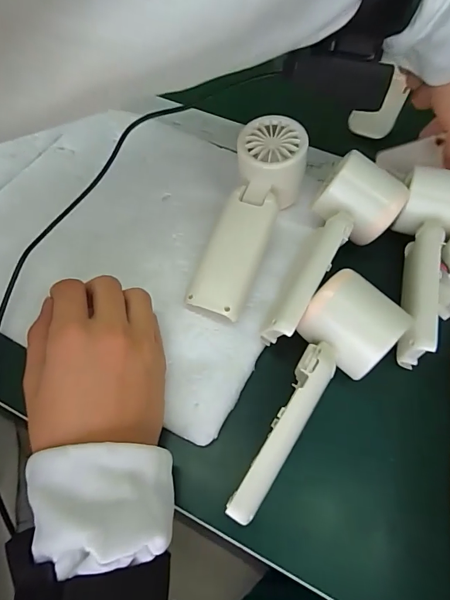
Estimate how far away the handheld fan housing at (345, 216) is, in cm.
26.9
